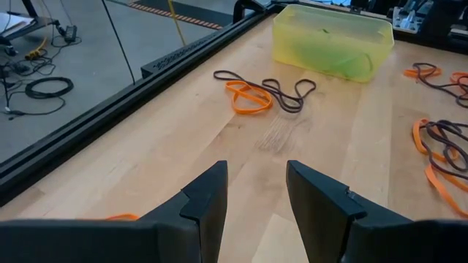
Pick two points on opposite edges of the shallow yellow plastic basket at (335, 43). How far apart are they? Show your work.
Physical size ≈ 17.9 cm
Opposite edges: (273, 32), (388, 54)
Size in the image = √((388 - 273)² + (54 - 32)²) = 117 px
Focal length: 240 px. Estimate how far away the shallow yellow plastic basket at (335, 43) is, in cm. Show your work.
Distance = focal length · physical size / size in the image = 240 · 17.9 / 117 = 36.7 cm
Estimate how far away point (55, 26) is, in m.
2.39
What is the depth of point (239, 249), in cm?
18.9
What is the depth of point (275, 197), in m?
0.23
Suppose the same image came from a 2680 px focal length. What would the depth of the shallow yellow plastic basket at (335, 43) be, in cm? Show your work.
Distance = focal length · physical size / size in the image = 2680 · 17.9 / 117 = 410.0 cm
